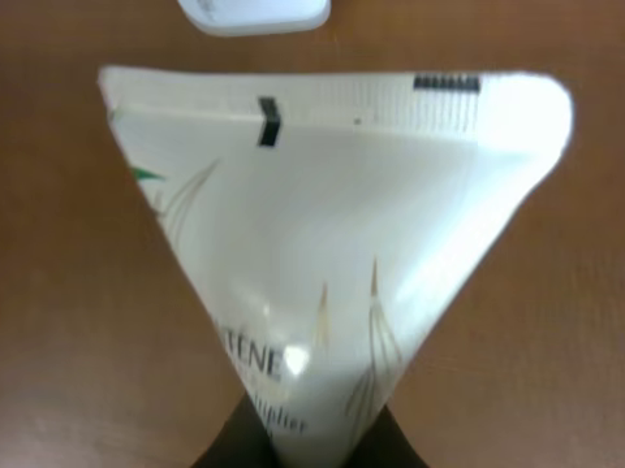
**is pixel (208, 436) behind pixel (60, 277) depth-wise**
Nope

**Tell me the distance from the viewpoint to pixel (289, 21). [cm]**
24.2

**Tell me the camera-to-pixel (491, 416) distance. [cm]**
19.1

